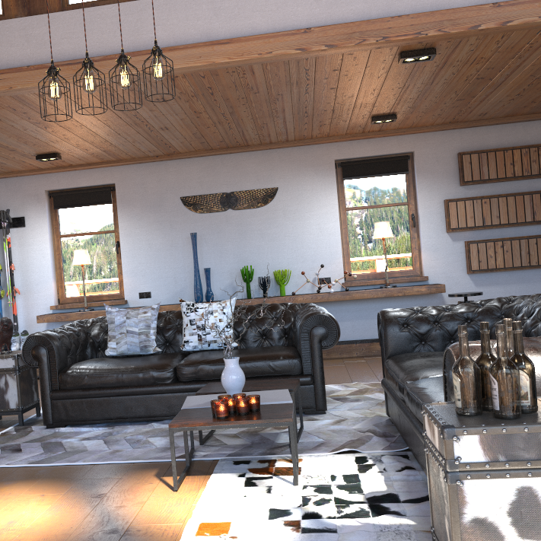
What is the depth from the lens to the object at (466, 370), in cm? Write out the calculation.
Edges: (462, 325), (469, 415)
Physical size across the line of sight ≈ 28.9 cm
Size in pixels = √((469 − 462)² + (415 − 325)²) = 90 px
Focal length ≈ 670 px
Depth = focal length × physical size ÷ size in pixels = 670 × 28.9 ÷ 90 = 215.1 cm
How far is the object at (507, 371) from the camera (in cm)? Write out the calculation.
Edges: (501, 324), (507, 419)
Physical size across the line of sight ≈ 29.2 cm
Size in pixels = √((507 − 501)² + (419 − 324)²) = 95 px
Depth = focal length × physical size ÷ size in pixels = 670 × 29.2 ÷ 95 = 205.9 cm
